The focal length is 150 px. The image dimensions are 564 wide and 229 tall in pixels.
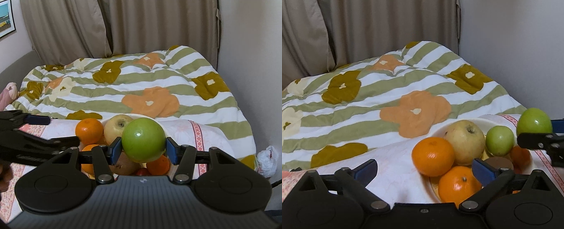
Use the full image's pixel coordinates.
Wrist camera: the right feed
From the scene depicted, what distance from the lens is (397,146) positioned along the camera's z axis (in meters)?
0.306

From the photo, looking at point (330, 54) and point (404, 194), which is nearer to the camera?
point (404, 194)

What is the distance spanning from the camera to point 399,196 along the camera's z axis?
0.212m

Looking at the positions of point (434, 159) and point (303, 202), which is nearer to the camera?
point (303, 202)

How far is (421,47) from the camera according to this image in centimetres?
94.2

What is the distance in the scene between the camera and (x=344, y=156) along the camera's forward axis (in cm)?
46.7

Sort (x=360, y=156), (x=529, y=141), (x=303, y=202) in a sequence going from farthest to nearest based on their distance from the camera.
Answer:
(x=360, y=156), (x=529, y=141), (x=303, y=202)

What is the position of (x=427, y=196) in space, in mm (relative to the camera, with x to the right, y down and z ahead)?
(6, 106, 182)

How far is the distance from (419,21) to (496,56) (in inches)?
25.49

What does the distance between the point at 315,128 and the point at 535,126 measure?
758 millimetres

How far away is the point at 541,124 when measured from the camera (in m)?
0.143

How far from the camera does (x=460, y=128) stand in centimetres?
22.4

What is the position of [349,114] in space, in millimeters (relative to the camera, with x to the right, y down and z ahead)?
(-319, -2, 619)

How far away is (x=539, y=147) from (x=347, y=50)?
1.237 metres

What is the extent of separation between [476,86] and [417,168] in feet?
2.014

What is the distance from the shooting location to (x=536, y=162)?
0.235m

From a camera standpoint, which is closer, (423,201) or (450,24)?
(423,201)

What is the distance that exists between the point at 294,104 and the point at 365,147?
636 millimetres

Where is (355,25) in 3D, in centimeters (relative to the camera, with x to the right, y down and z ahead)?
(-48.1, -65.1, 90.6)

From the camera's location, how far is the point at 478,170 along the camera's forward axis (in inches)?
4.79

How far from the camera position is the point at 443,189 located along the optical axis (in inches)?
7.02

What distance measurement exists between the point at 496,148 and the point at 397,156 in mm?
175

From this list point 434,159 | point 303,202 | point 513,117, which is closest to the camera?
point 303,202
